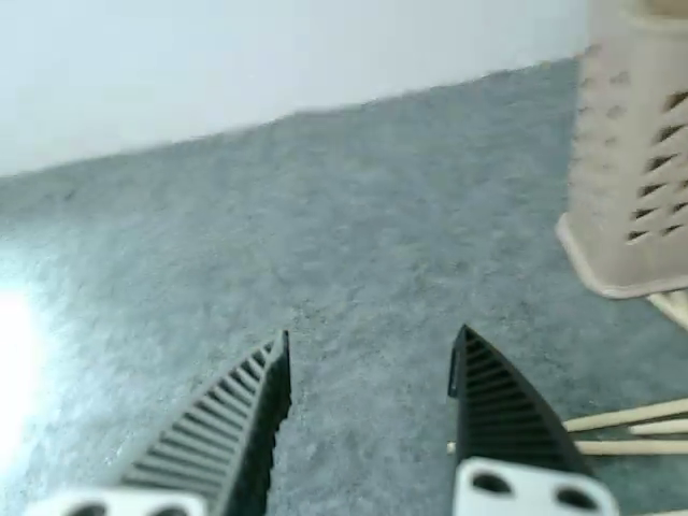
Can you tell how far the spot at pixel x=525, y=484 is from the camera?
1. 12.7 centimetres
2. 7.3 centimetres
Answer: 2
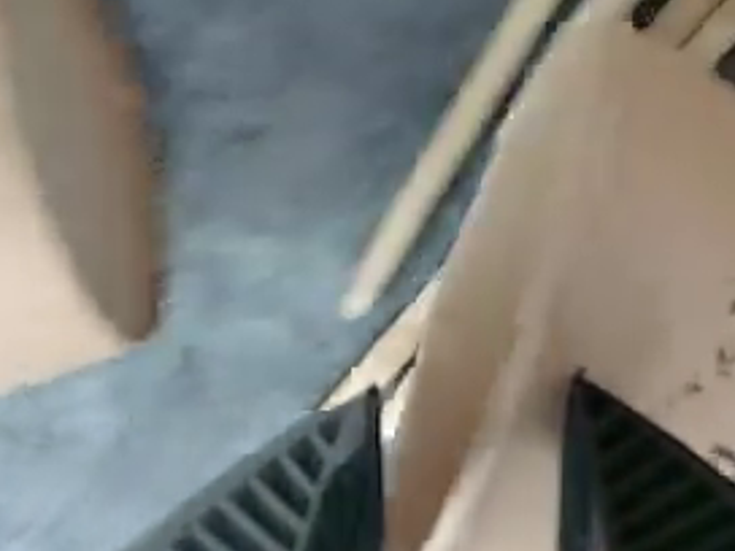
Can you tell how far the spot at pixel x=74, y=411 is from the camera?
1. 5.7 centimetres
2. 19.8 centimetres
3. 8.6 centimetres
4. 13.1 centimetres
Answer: 2
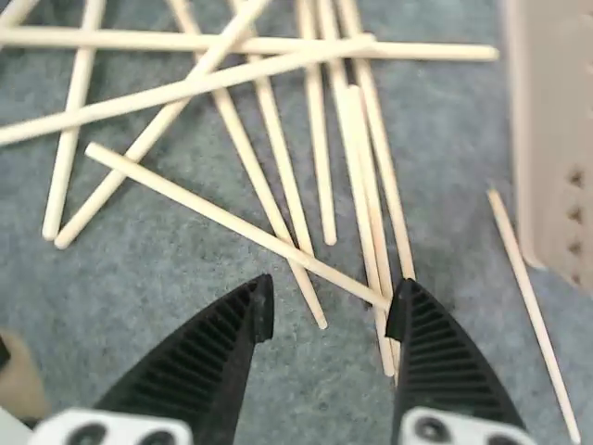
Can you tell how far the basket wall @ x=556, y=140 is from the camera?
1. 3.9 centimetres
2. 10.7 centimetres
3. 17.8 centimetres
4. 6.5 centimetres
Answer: 3
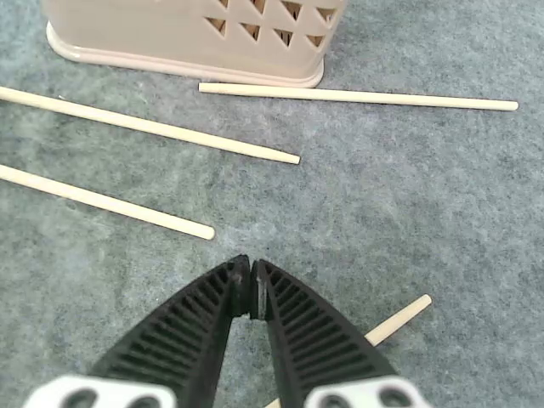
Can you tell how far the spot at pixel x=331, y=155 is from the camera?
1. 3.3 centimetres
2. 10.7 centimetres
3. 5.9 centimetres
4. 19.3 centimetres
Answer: 4
